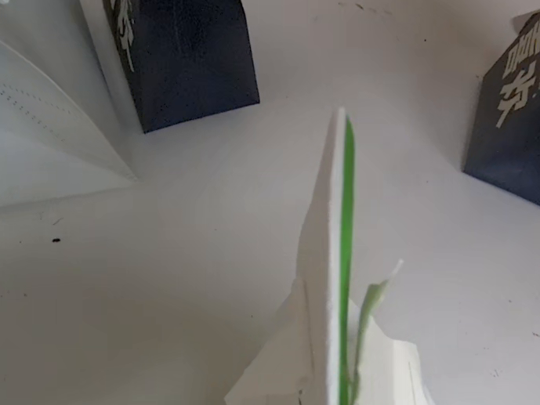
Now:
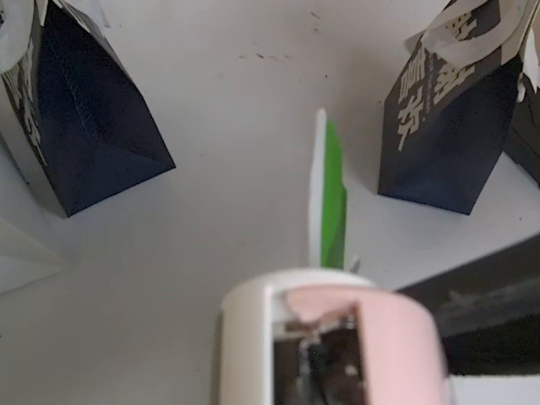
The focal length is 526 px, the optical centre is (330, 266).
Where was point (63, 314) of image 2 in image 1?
[124, 231]
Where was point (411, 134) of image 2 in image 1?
[514, 110]
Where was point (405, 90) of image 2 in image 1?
[513, 64]
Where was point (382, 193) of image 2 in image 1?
[465, 171]
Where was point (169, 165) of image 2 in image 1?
[254, 99]
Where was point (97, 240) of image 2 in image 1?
[169, 162]
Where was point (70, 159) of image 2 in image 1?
[157, 69]
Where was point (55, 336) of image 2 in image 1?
[113, 251]
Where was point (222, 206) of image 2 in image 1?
[300, 153]
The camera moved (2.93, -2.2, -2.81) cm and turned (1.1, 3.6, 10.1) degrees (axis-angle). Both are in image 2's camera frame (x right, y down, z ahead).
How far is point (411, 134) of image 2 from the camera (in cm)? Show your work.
In image 1: (514, 110)
Lens distortion: small, but non-square pixels can throw off triangulation
Depth by eye ≈ 46.7 cm
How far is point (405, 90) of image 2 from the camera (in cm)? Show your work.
In image 1: (513, 64)
Lens distortion: small, but non-square pixels can throw off triangulation
Depth by eye ≈ 50.0 cm
